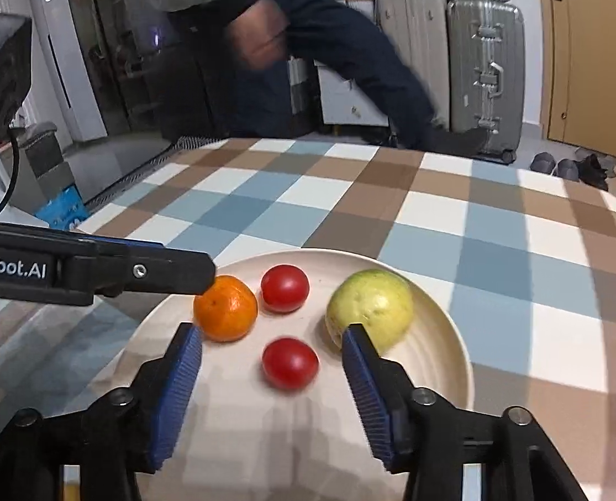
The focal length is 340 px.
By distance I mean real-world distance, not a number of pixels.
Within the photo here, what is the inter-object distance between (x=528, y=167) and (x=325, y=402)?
5.668 ft

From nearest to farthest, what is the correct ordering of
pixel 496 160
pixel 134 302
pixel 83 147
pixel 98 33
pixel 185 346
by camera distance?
pixel 185 346 < pixel 134 302 < pixel 496 160 < pixel 98 33 < pixel 83 147

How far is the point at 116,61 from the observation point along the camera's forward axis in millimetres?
2149

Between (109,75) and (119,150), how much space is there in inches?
28.84

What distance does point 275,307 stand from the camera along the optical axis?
0.756 feet

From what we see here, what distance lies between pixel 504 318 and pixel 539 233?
0.143 meters

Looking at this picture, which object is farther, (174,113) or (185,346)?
(174,113)

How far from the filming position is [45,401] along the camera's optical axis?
18.5 cm

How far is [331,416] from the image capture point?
0.177 meters

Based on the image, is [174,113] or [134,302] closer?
[134,302]

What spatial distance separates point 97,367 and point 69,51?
3.411 m

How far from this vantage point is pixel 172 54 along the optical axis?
180.4 cm

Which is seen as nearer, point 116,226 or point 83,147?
point 116,226

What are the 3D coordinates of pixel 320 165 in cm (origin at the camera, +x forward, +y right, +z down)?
(45.7, 1.9, -11.7)

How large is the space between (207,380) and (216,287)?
2.41 inches

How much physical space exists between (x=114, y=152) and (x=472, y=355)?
2.808m

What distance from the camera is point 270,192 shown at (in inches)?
16.38

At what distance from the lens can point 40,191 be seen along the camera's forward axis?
1063mm

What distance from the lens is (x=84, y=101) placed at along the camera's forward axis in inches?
98.13

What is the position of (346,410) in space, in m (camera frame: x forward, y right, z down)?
(0.179, 0.024, 0.091)

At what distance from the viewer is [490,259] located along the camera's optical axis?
0.272 meters

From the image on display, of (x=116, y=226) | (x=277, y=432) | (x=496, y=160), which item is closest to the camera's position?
(x=277, y=432)

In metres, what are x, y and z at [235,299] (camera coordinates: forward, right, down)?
(0.208, -0.045, 0.031)
